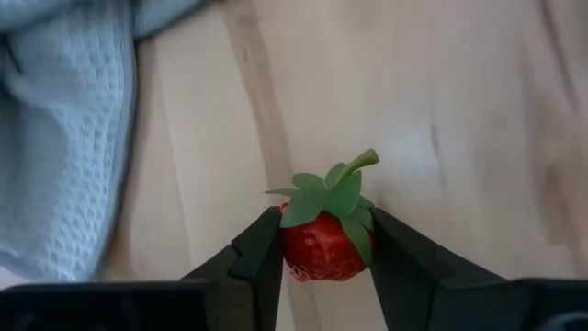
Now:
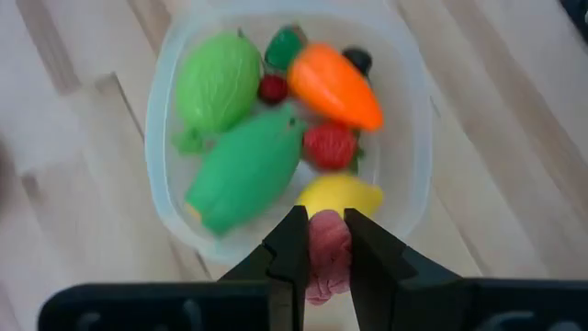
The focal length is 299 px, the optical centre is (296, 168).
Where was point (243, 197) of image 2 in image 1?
out of view
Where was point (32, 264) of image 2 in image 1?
[289, 50]
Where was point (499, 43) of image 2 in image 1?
out of view
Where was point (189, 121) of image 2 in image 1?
out of view
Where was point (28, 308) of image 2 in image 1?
[278, 103]
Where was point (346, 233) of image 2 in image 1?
on the gripper
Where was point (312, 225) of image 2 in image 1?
on the gripper
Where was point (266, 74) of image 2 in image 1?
out of view
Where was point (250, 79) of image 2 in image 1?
out of view
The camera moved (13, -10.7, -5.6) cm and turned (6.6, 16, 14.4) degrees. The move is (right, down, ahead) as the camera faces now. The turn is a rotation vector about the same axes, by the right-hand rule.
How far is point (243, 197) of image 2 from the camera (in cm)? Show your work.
Same point in image 1: out of view, so can't triangulate
Depth by eye ~ 18.5 cm
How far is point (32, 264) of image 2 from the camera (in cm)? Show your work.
Same point in image 1: (289, 50)
Lens distortion: small
Corrected for the turn = (289, 50) rotated by (-6.6, -16, -14.4) degrees = (179, 99)
Shift in y = 99 - 264 = -165 px
Pixels from centre = 99 - 168 = -69 px
Depth = (focal length * move down - pixels from centre * move ahead) / shift = (299 * (-10.7) - (-69) * (-5.6)) / (-165) = (-3199.3 - 386.4) / (-165) = -3585.7 / (-165) = 21.7 cm
